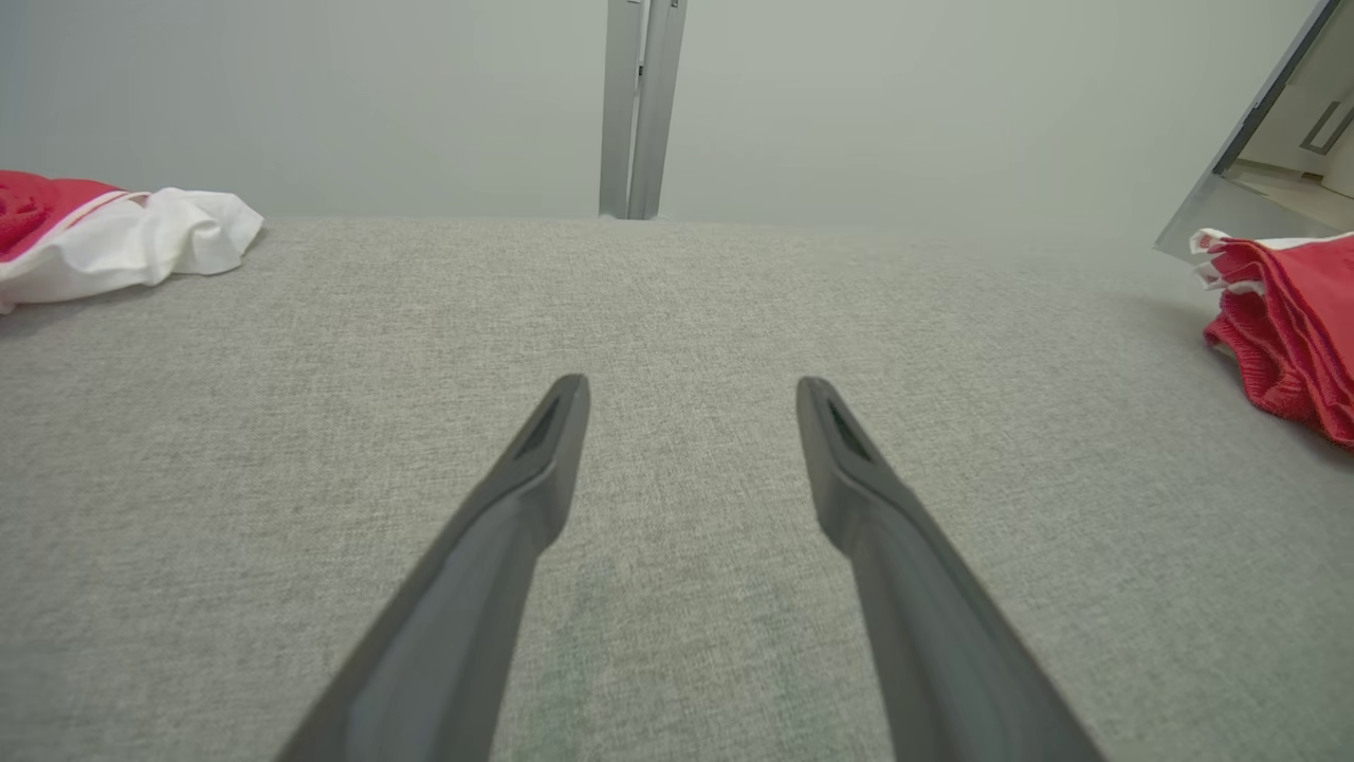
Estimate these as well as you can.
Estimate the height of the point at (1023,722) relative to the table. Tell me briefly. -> It's 8.1 cm up.
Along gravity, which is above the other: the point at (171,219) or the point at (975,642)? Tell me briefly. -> The point at (975,642) is higher.
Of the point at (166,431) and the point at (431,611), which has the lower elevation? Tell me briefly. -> It's the point at (166,431).
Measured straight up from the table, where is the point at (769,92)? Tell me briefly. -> It's 1.6 cm up.
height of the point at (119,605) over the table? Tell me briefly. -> Its height is 0.0 cm.
